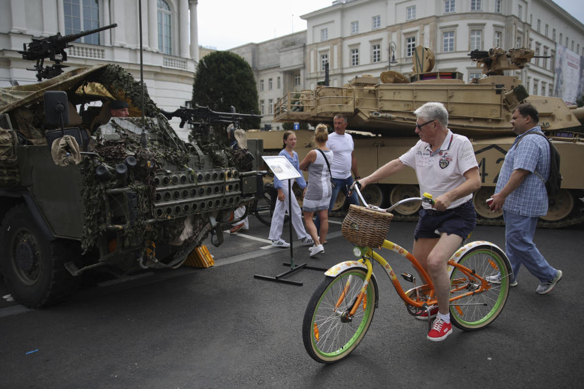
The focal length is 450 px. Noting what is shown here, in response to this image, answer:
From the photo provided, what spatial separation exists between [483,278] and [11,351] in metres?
3.88

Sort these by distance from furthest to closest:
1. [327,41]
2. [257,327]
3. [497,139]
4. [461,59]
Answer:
[327,41] > [461,59] > [497,139] > [257,327]

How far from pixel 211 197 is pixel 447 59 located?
41257mm

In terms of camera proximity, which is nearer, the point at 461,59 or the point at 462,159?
the point at 462,159

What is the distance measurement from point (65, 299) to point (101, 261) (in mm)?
839

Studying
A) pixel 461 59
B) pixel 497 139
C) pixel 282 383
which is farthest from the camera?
pixel 461 59

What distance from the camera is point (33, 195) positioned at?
441 cm

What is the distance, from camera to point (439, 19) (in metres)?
41.8

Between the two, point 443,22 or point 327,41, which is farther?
point 327,41

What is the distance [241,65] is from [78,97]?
20828 mm

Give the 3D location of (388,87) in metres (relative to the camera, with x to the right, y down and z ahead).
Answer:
(2.14, -2.37, 9.91)

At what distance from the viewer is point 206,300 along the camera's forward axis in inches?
185

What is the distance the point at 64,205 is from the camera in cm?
410

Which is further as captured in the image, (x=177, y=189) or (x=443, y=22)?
(x=443, y=22)

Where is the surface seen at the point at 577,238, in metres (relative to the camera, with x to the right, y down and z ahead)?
(4.97, 0.77, 7.80)

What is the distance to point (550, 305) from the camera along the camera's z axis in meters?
4.45

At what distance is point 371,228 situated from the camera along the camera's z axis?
312 cm

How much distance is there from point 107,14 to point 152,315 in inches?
810

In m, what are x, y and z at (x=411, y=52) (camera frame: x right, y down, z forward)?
(11.70, -13.91, 43.78)

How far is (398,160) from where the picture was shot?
12.1 feet

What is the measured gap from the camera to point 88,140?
14.5 feet

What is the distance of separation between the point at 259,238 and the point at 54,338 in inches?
169

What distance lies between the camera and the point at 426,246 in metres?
3.61
